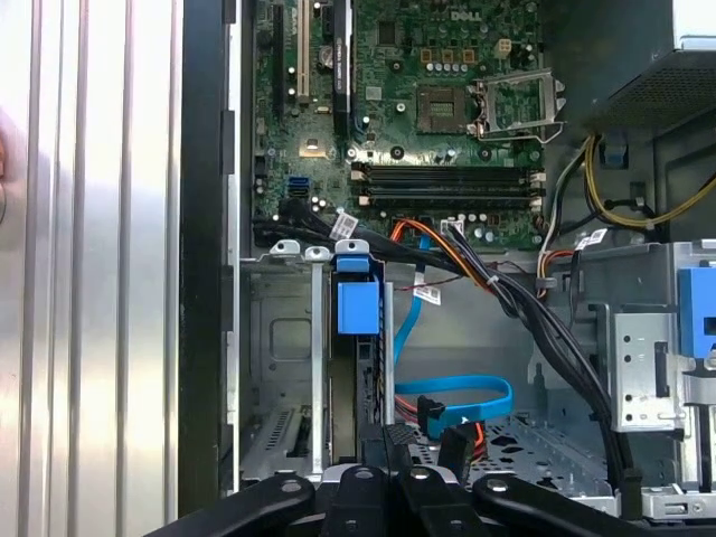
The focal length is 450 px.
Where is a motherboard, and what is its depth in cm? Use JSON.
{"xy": [401, 106], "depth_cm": 37.3}
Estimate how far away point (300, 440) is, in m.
0.29
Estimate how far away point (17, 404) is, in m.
0.37
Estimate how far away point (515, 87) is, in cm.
38.0
